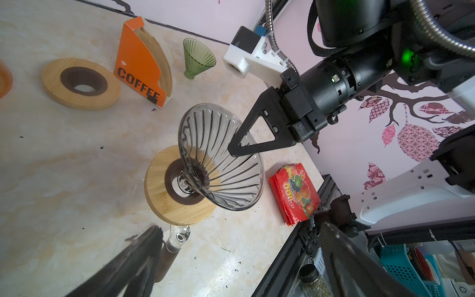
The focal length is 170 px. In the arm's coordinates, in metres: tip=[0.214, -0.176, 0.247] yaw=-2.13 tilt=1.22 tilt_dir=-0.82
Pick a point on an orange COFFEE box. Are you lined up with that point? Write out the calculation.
Orange COFFEE box: pixel (138, 69)
Spot straight below the gripper: (147, 266)
Gap right in the picture ≈ -0.122 m
Gap up in the picture ≈ 0.297 m
Picture right, in the arm's axes = (cos(yaw), sin(yaw)) = (cos(-2.13), sin(-2.13)) = (-0.531, -0.848)
Picture up, in the arm's axes = (-sin(yaw), cos(yaw)) = (0.848, -0.531)
Move = gap right × picture right + gap up × picture up = -0.122 × (-0.531, -0.848) + 0.297 × (0.848, -0.531) = (0.317, -0.054) m
Target = tip + move = (0.214, -0.176) + (0.317, -0.054) = (0.531, -0.230) m
Length of the move = √(0.317² + (-0.054)²) = 0.322 m
Lined up (within 0.02 m)? 0.322 ≥ 0.02, so no
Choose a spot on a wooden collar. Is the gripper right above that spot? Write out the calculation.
Wooden collar: pixel (164, 195)
Spot straight below the gripper: (147, 266)
Gap right in the picture ≈ -0.023 m, after correcting for the viewing angle (in raw pixels, the point is right of the landing spot)
Gap up in the picture ≈ 0.056 m
Picture right, in the arm's axes = (cos(yaw), sin(yaw)) = (cos(-2.13), sin(-2.13)) = (-0.531, -0.848)
Picture up, in the arm's axes = (-sin(yaw), cos(yaw)) = (0.848, -0.531)
Move = gap right × picture right + gap up × picture up = -0.023 × (-0.531, -0.848) + 0.056 × (0.848, -0.531) = (0.060, -0.010) m
Target = tip + move = (0.214, -0.176) + (0.060, -0.010) = (0.274, -0.186) m
Length of the move = √(0.060² + (-0.010)²) = 0.061 m
Lined up (within 0.02 m)? 0.061 ≥ 0.02, so no
